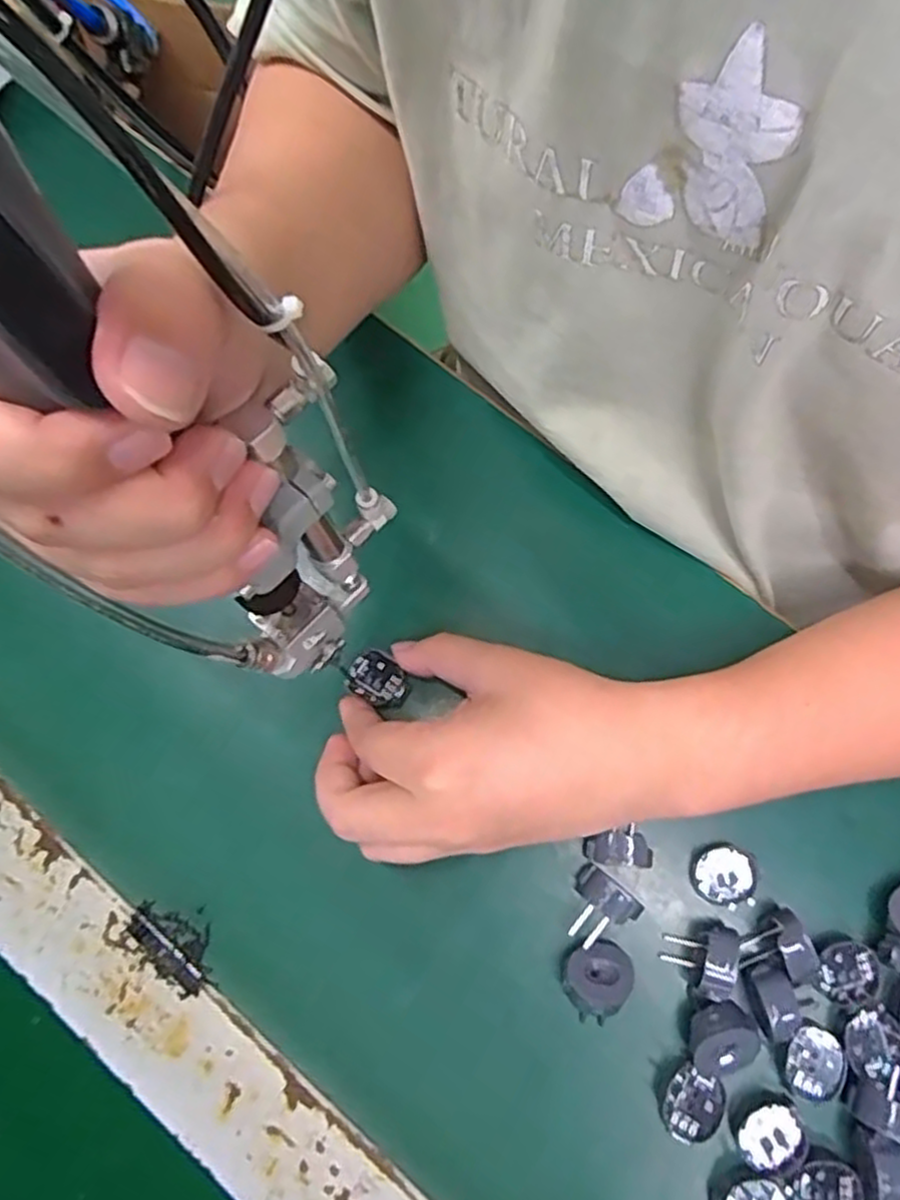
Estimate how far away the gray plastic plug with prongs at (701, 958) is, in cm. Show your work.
Edges: (659, 957), (741, 957)
Actual span ≈ 3.6 cm
Span in pixels = 741 - 659 = 82 px
Focal length ≈ 750 px
Depth = focal length × actual span / span in pixels = 750 × 3.6 / 82 = 32.9 cm
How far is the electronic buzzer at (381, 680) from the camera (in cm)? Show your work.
Edges: (351, 660), (403, 699)
Actual span ≈ 3.1 cm
Span in pixels = √((403 - 351)² + (699 - 660)²) = 65 px
Depth = focal length × actual span / span in pixels = 750 × 3.1 / 65 = 35.8 cm
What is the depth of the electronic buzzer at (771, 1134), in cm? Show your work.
Edges: (771, 1100), (771, 1177)
Actual span ≈ 3.2 cm
Span in pixels = 1177 - 1100 = 77 px
Depth = focal length × actual span / span in pixels = 750 × 3.2 / 77 = 31.2 cm
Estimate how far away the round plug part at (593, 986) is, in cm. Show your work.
Edges: (600, 938), (600, 1024)
Actual span ≈ 3.7 cm
Span in pixels = 1024 - 938 = 86 px
Depth = focal length × actual span / span in pixels = 750 × 3.7 / 86 = 32.3 cm
